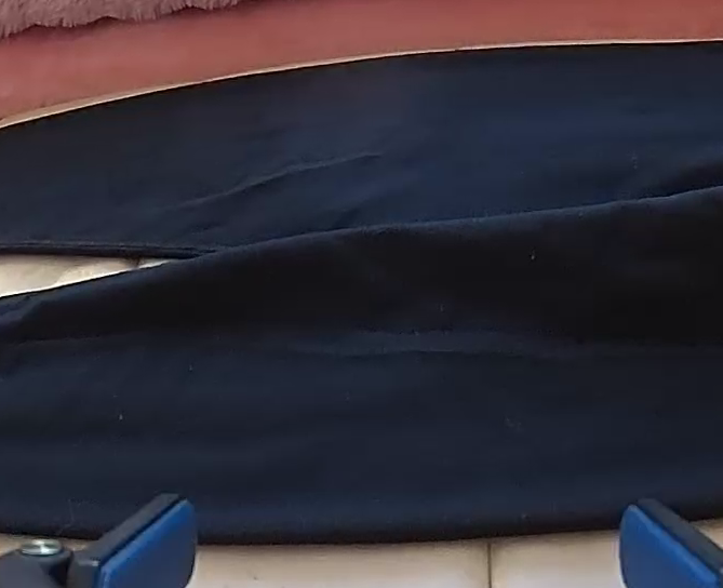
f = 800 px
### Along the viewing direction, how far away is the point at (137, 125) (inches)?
22.1 inches or so.

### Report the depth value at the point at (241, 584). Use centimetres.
32.0 centimetres.

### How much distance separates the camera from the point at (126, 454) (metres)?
Around 0.370 metres.

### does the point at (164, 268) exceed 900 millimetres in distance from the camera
no

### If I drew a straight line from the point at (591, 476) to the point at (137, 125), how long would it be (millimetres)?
I'd say 403 millimetres.

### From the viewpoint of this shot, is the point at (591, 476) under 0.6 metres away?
yes

